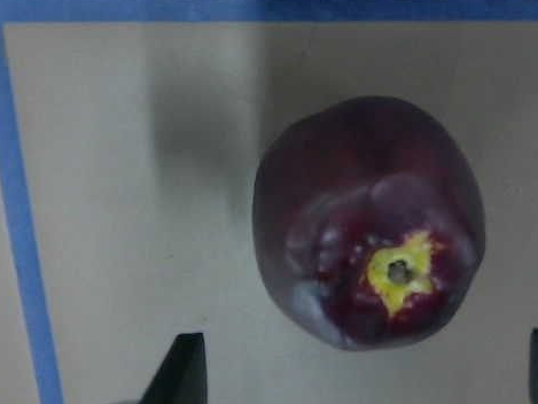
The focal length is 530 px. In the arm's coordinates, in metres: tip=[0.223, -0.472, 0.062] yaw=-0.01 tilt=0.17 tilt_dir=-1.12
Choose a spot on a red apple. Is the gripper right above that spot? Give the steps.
Red apple: pixel (369, 238)
Going straight down, the gripper lands at: (364, 342)
Gap right in the image ≈ 0.002 m
Gap up in the image ≈ 0.034 m
Image right, in the arm's axes = (cos(yaw), sin(yaw)) = (cos(-0.01), sin(-0.01)) = (1.000, -0.010)
Image up, in the arm's axes = (-sin(yaw), cos(yaw)) = (0.010, 1.000)
Move = gap right × image right + gap up × image up = 0.002 × (1.000, -0.010) + 0.034 × (0.010, 1.000) = (0.002, 0.034) m
New position = tip + move = (0.223, -0.472) + (0.002, 0.034) = (0.225, -0.438) m
Distance to move = √(0.002² + 0.034²) = 0.034 m
Lined up (within 0.02 m)? 0.034 ≥ 0.02, so no
